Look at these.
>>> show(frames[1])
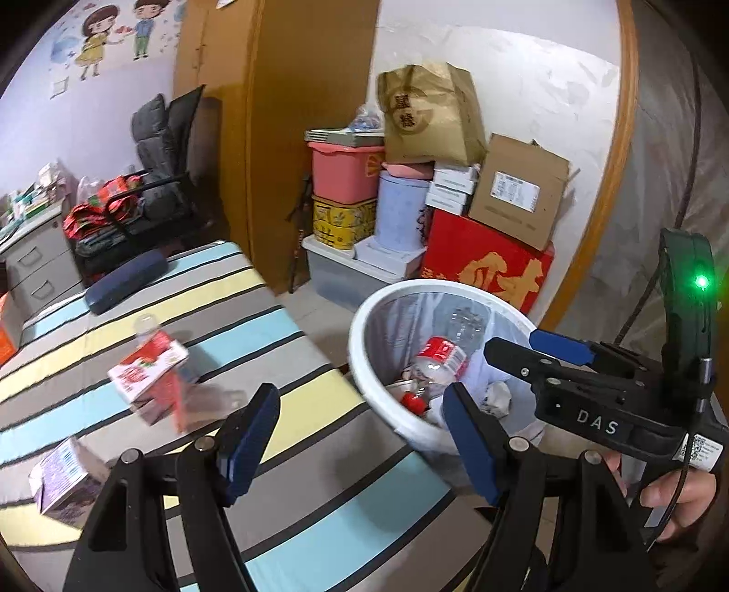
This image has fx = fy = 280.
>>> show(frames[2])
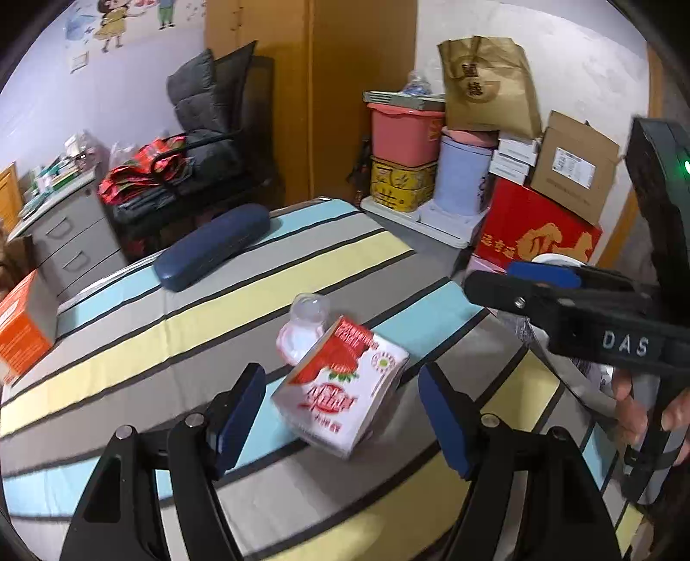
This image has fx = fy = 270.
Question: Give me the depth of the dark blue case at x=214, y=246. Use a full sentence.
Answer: The dark blue case at x=214, y=246 appears at a camera distance of 24 cm.

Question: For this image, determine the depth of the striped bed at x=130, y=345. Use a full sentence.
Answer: Looking through the camera, the striped bed at x=130, y=345 is about 18 cm away.

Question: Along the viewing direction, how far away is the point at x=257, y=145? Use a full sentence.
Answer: The point at x=257, y=145 sits 80 cm from the camera.

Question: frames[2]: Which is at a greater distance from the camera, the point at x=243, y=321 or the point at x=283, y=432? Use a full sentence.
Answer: Between the point at x=283, y=432 and the point at x=243, y=321, the one that lies farther from the camera is the point at x=243, y=321.

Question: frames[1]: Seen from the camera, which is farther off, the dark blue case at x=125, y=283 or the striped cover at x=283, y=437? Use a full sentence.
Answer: Of the two, the dark blue case at x=125, y=283 and the striped cover at x=283, y=437, the farther is the dark blue case.

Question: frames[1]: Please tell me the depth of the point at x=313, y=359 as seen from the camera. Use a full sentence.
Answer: The distance from the camera to the point at x=313, y=359 is 26 cm.

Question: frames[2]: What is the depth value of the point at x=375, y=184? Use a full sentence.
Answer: The depth at the point at x=375, y=184 is 90 cm.

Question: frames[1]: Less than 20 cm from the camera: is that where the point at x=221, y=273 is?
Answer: no

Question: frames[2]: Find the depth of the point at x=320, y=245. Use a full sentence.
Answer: Seen from the camera, the point at x=320, y=245 lies at a depth of 28 cm.

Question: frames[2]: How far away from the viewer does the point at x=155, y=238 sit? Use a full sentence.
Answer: In camera coordinates, the point at x=155, y=238 has a depth of 62 cm.

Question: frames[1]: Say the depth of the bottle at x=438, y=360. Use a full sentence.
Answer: In camera coordinates, the bottle at x=438, y=360 has a depth of 31 cm.

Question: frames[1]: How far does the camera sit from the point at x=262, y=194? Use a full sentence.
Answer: The point at x=262, y=194 appears at a camera distance of 81 cm.

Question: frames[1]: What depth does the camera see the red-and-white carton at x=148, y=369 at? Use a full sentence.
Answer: The distance from the camera to the red-and-white carton at x=148, y=369 is 18 cm.

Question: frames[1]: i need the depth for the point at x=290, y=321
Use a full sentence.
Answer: Relative to the camera, the point at x=290, y=321 sits at a depth of 29 cm.

